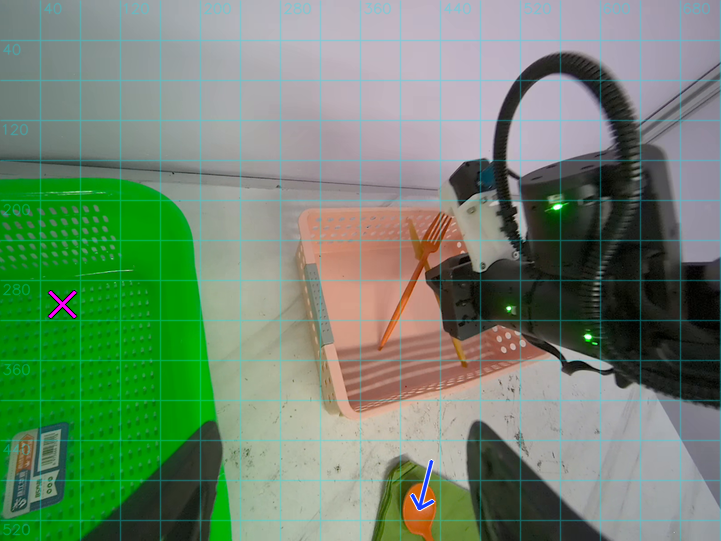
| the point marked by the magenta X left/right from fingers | 27 cm left |
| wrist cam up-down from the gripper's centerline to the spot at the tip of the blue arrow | 26 cm down |
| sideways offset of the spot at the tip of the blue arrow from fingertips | 8 cm right |
